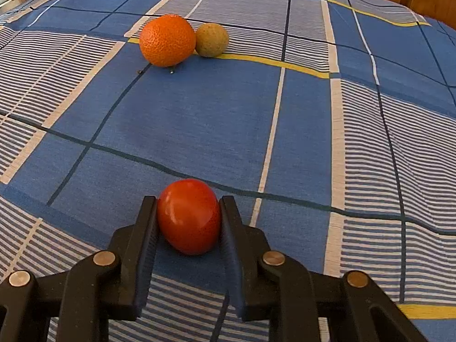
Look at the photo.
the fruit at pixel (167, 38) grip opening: 38 millimetres
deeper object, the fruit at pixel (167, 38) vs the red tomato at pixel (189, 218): the fruit
